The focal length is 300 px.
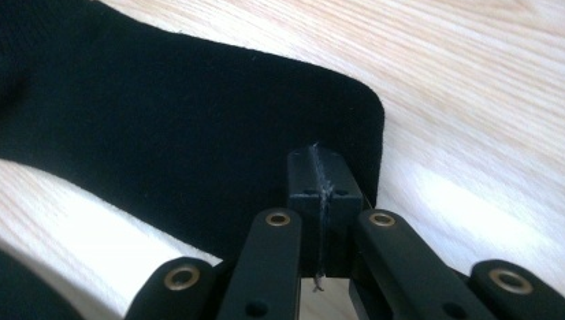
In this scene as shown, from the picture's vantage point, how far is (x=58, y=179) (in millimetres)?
123

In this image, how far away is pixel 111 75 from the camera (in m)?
0.122

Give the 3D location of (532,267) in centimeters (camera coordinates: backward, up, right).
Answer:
(-10.0, -3.6, 8.5)

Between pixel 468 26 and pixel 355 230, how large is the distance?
0.389 ft

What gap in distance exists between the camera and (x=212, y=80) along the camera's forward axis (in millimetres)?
115

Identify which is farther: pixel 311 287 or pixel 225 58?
pixel 225 58

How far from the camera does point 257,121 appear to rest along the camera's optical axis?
106 mm

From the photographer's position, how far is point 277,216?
7.4 centimetres

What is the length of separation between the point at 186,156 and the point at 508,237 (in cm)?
11.6

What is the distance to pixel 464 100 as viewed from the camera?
0.399ft

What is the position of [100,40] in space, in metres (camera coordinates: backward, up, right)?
(-0.133, 0.054, -0.082)

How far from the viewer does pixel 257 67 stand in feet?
0.375

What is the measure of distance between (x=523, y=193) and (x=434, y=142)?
35 millimetres

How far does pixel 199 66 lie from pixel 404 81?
86 millimetres

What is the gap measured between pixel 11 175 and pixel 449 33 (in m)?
0.201

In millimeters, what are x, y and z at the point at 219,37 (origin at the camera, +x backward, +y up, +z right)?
(-141, 58, -30)

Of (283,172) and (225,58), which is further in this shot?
(225,58)

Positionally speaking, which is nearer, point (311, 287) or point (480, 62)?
point (311, 287)

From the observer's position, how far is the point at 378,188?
10.4 centimetres

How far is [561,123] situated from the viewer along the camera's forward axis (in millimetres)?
115

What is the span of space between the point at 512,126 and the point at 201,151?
120 mm
